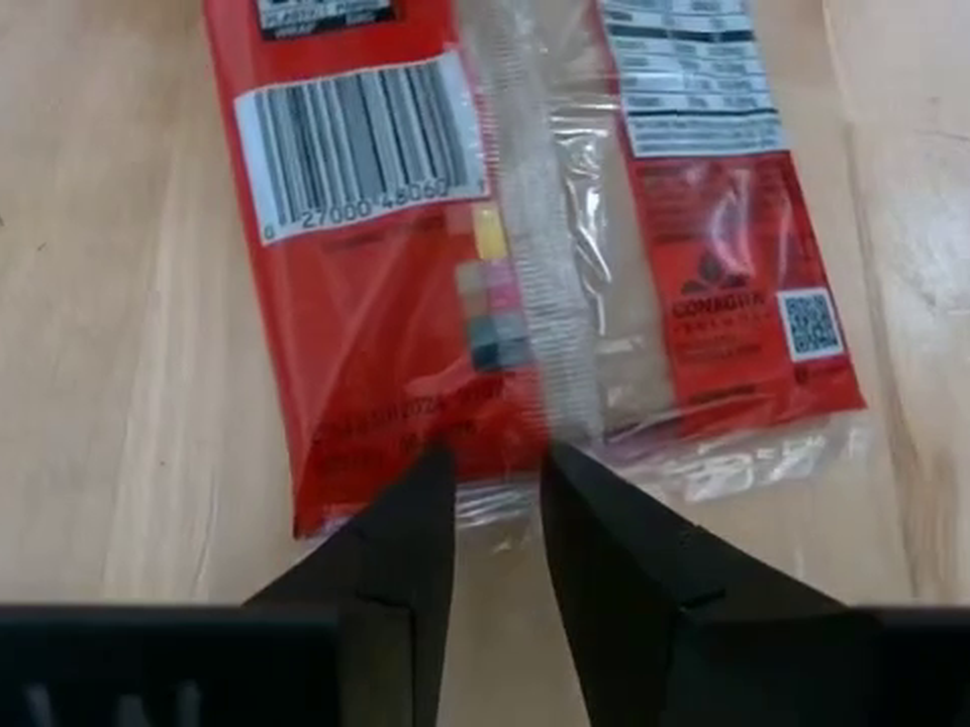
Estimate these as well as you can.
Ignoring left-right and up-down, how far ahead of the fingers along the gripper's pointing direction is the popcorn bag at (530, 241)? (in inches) 0.5in.
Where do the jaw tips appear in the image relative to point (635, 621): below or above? Above.
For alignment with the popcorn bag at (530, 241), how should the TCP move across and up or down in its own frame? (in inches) Right 0.2in; up 1.5in.
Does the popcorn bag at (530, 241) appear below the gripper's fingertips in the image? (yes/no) No.
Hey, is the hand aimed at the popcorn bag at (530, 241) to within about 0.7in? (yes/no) No.
